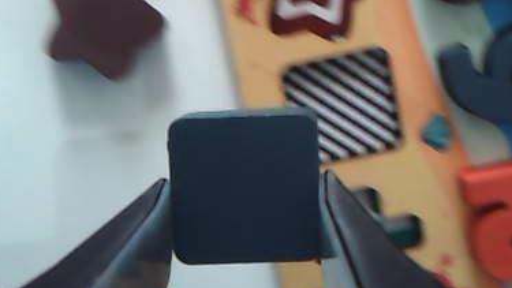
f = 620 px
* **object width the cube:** 1.3 in
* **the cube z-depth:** 5.3 in
